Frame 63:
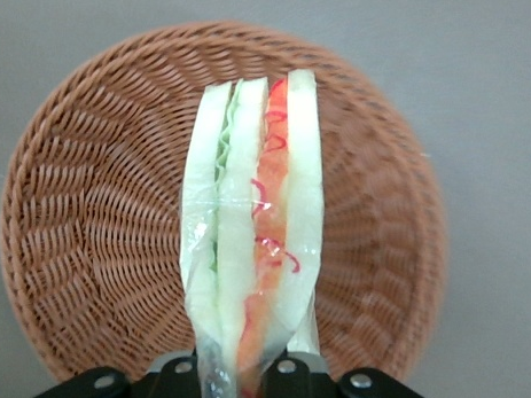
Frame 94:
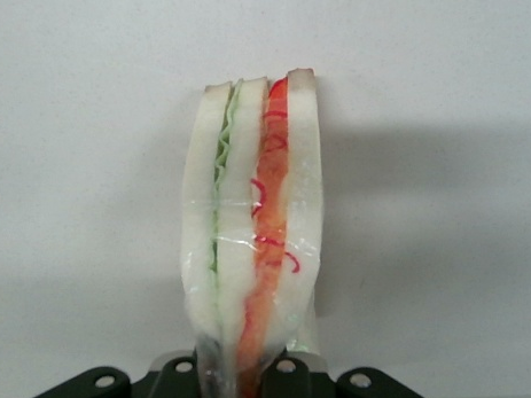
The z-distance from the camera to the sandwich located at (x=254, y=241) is 5.5 inches.
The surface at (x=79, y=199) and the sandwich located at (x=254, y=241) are 4.7 inches apart.
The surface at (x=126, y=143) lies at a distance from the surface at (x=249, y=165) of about 3.2 inches.
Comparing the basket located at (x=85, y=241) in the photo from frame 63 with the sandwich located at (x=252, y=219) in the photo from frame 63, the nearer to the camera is the sandwich.
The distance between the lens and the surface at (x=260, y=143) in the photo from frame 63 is 6.2 inches.
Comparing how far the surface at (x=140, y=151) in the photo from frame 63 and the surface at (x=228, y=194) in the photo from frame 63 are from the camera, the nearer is the surface at (x=228, y=194) in the photo from frame 63.
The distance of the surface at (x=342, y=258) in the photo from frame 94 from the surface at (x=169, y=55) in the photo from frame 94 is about 5.0 inches.
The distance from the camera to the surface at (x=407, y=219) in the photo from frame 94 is 8.5 inches.
